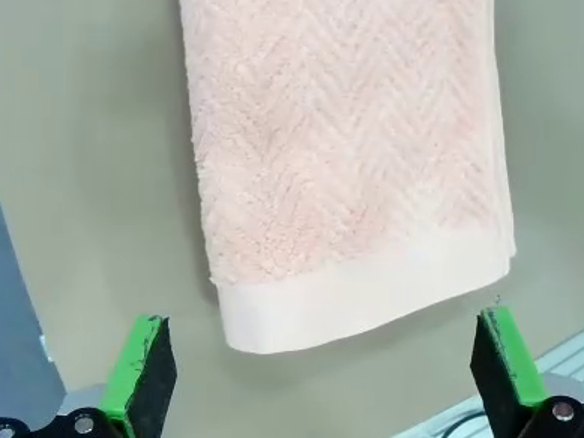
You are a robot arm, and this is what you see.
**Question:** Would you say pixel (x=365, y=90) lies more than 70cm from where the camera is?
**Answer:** Nope.

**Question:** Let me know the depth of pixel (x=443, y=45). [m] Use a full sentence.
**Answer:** The distance from the camera to pixel (x=443, y=45) is 0.295m.

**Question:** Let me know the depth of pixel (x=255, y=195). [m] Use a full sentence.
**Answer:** The estimated depth of pixel (x=255, y=195) from the camera is 0.275m.

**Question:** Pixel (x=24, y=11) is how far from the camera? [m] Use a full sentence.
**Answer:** The camera sees pixel (x=24, y=11) at a depth of 0.264m.

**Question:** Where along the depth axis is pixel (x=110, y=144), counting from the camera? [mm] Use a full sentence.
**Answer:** Measured from the camera, pixel (x=110, y=144) is 294mm away.

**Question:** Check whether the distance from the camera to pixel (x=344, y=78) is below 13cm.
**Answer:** Nope.

